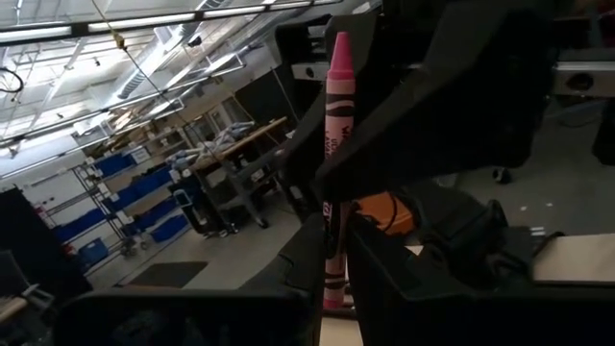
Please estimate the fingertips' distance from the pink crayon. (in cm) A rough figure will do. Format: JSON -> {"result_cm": 5}
